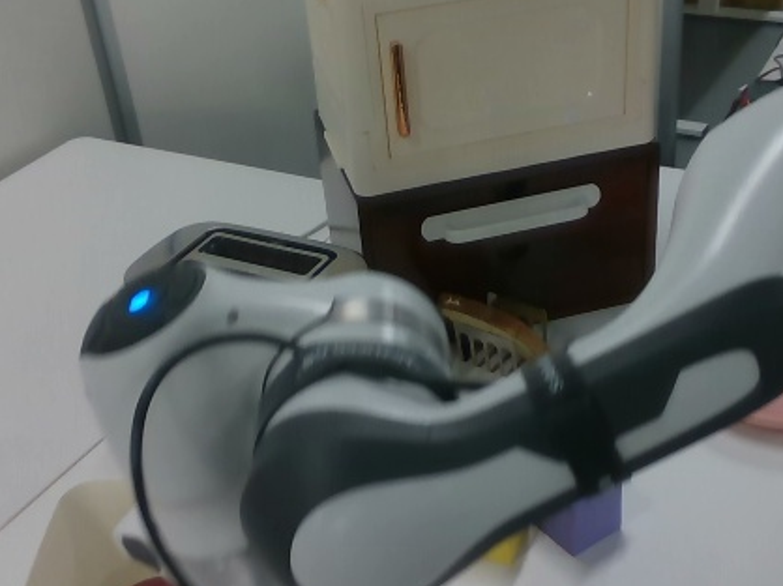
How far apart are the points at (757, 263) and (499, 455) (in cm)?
13.1
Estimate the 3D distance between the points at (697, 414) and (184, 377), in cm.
22.9
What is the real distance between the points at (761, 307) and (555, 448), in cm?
10.0
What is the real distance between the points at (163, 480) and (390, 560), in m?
0.140
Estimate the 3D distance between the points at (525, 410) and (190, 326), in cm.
16.3
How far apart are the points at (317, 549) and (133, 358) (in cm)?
12.7
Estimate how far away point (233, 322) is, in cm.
53.5
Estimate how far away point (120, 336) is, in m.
0.524
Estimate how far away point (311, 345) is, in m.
0.529
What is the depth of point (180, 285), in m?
0.537
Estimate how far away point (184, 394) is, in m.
0.528
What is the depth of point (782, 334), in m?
0.463
